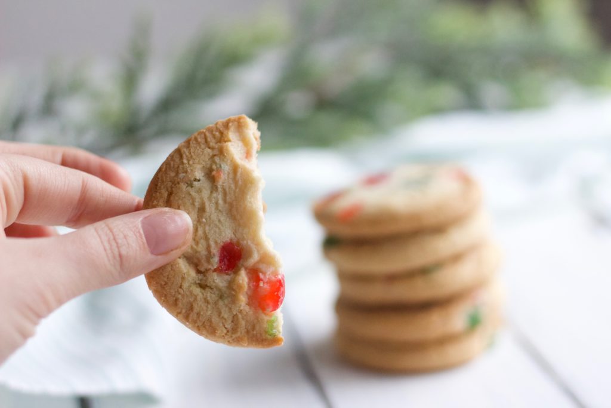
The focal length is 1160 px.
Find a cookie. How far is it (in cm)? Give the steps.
Pixel: (221, 238)
Endpoints: (208, 126), (232, 345)
Apparent span = √((232 - 208)² + (345 - 126)²) = 220 px
True span ≈ 5.8 cm
Depth = focal length × true span / apparent span = 1160 × 5.8 / 220 = 30.6 cm
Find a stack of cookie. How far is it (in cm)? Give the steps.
Pixel: (413, 269)
Endpoints: (398, 168), (426, 370)
Apparent span = √((426 - 398)² + (370 - 168)²) = 204 px
True span ≈ 7.3 cm
Depth = focal length × true span / apparent span = 1160 × 7.3 / 204 = 41.5 cm
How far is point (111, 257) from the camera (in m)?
0.281
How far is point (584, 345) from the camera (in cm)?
42.3
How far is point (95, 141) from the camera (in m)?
0.521
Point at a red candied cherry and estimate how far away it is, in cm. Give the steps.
Pixel: (265, 290)
Endpoints: (256, 269), (275, 310)
Apparent span = √((275 - 256)² + (310 - 269)²) = 45 px
True span ≈ 1.2 cm
Depth = focal length × true span / apparent span = 1160 × 1.2 / 45 = 30.9 cm
